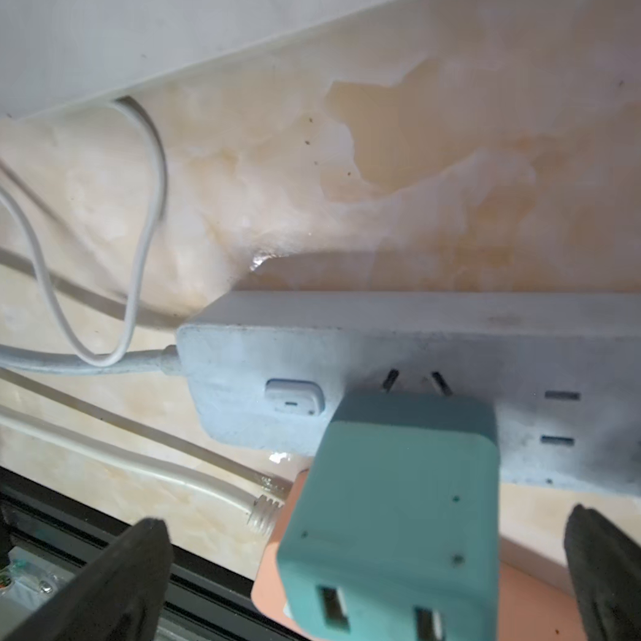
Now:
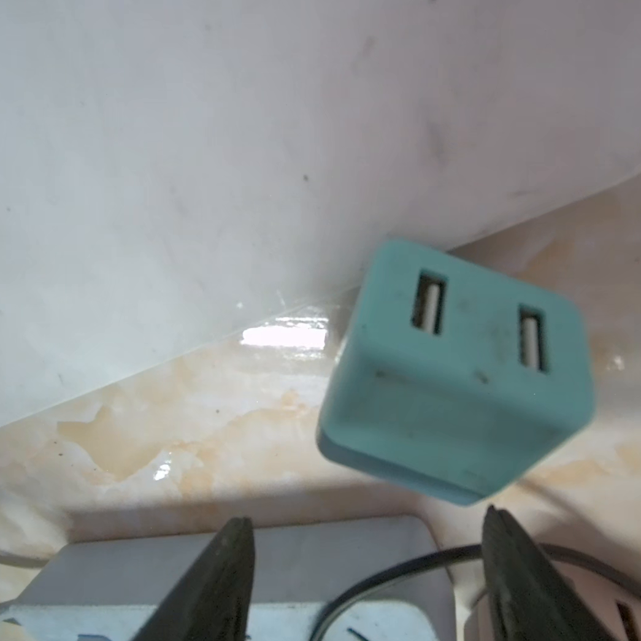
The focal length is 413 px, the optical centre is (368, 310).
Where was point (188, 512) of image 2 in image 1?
[459, 260]
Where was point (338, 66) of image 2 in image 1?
out of view
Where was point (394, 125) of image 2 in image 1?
out of view
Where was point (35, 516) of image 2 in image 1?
[208, 246]
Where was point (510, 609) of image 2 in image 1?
on the gripper
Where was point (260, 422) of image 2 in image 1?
out of view
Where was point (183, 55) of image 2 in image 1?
out of view
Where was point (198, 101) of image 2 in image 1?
out of view
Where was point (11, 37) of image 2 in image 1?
out of view
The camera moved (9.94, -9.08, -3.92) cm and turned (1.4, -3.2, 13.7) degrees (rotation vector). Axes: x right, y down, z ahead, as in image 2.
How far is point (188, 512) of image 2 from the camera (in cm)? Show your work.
In image 1: (459, 260)
Lens distortion: small, but non-square pixels can throw off triangulation
Depth by eye ≈ 16.0 cm
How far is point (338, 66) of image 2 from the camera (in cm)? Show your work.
In image 1: out of view, so can't triangulate
Depth by eye ≈ 7.5 cm
